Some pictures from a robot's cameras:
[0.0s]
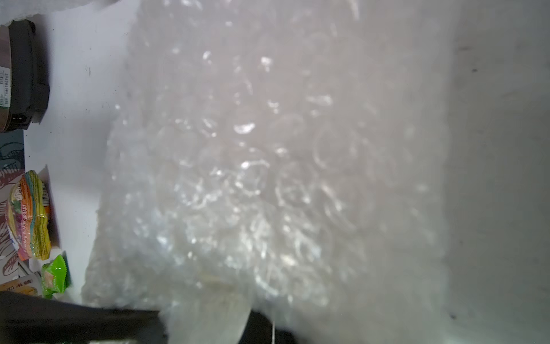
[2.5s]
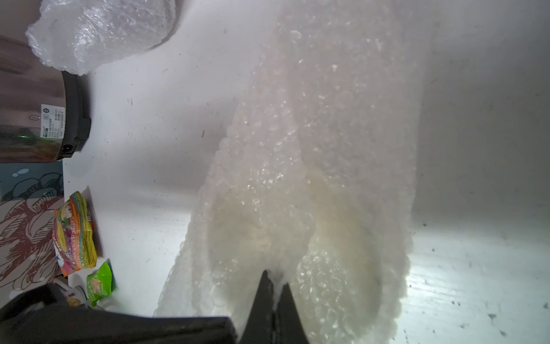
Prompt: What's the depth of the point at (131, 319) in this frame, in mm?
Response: 80

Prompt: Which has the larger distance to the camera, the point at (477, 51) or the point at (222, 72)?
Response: point at (222, 72)

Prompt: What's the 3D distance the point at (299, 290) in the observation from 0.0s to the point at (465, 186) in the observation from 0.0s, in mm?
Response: 91

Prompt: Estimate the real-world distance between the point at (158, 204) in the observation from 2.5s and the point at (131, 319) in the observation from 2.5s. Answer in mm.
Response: 215

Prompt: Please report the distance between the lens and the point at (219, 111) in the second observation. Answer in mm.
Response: 210

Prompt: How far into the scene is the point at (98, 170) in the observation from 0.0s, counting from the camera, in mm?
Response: 232

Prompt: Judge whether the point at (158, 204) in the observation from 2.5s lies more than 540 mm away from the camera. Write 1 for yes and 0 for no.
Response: 0

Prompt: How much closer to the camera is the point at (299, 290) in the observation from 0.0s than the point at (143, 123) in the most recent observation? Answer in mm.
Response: 169

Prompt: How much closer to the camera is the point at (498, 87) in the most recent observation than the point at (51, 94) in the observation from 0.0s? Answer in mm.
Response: 176

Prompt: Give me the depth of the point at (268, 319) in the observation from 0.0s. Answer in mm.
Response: 71

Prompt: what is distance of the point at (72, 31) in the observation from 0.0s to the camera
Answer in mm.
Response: 245

